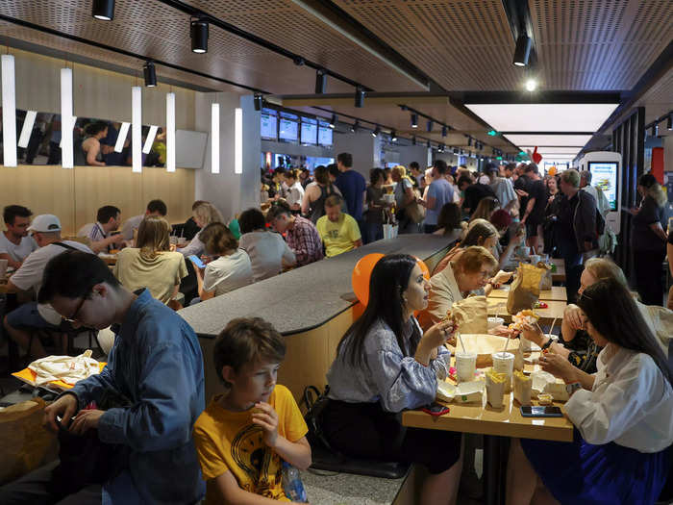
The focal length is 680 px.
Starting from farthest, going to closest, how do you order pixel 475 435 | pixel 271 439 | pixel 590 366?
pixel 475 435
pixel 590 366
pixel 271 439

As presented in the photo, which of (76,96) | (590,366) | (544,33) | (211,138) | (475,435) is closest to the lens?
(590,366)

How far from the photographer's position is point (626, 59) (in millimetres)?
7156

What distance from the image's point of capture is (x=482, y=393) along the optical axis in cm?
288

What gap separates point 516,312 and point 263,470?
2921 mm

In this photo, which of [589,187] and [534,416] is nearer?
[534,416]

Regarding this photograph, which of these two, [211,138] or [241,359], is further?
[211,138]

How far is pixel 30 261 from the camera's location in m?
5.26

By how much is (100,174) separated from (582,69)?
6.33 m

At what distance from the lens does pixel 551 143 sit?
19.4m

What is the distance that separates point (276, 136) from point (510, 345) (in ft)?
37.6

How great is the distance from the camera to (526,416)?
270cm

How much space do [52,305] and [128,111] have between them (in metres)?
7.93

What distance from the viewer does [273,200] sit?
11.3 meters

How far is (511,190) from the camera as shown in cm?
1039

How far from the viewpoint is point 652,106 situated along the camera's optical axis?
11648 mm

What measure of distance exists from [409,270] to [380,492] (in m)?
0.92

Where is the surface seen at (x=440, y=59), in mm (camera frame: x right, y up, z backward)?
(1113, 2062, -7219)

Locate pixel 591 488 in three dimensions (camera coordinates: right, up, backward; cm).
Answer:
(103, -95, -273)

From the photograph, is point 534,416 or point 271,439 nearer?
point 271,439

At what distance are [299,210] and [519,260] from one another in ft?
18.6

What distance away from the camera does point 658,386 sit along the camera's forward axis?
2.59 metres

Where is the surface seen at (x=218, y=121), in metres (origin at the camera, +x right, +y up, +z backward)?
(-1.87, 2.07, -10.73)
